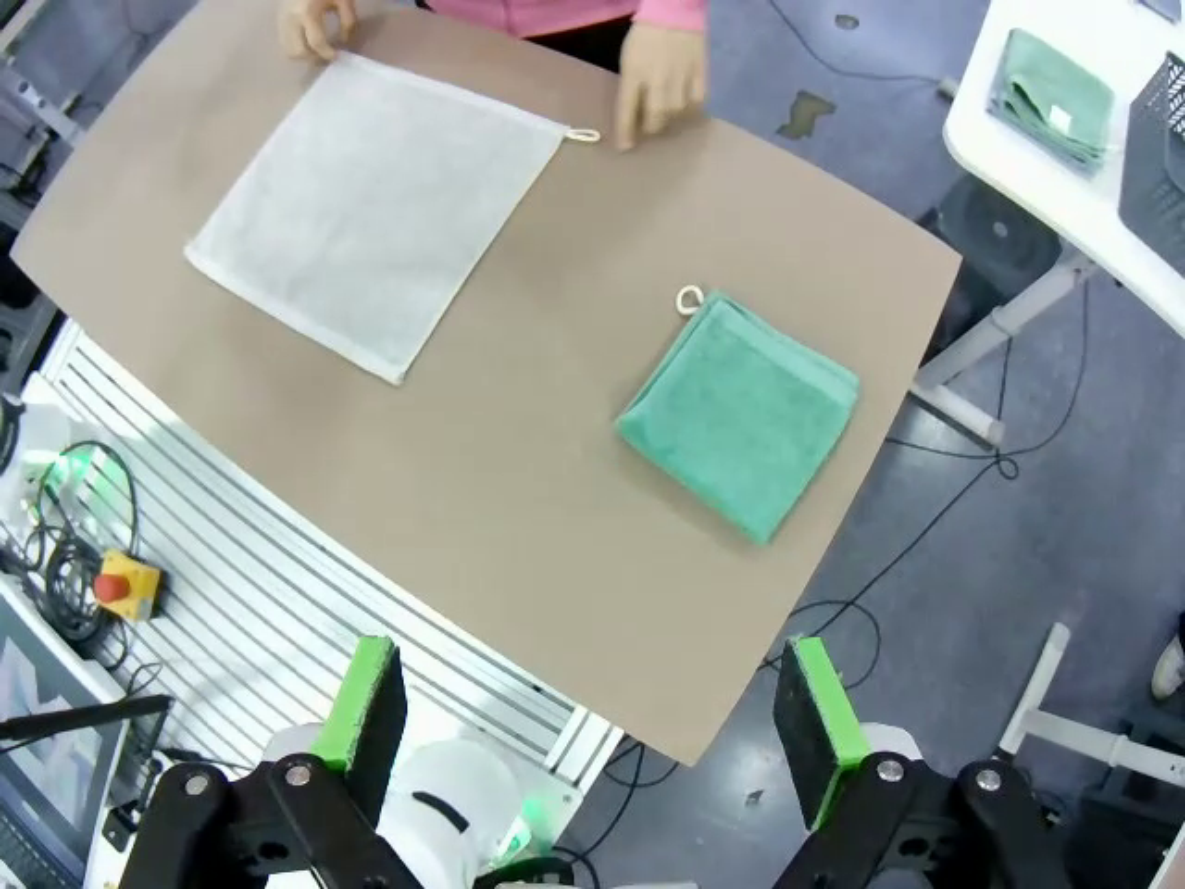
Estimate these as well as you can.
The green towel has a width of 17.3 cm.
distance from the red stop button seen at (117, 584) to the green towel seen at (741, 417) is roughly 76.0 cm
